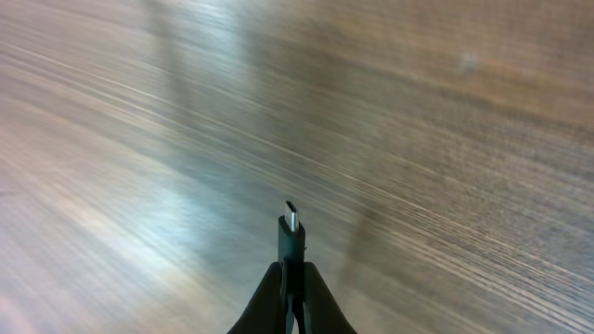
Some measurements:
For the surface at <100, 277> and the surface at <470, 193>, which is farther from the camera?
The surface at <100, 277>
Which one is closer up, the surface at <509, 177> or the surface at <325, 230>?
The surface at <509, 177>
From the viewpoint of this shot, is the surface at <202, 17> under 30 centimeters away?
Yes
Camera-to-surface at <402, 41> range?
11.7 centimeters
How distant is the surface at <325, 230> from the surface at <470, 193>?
6.0 centimeters
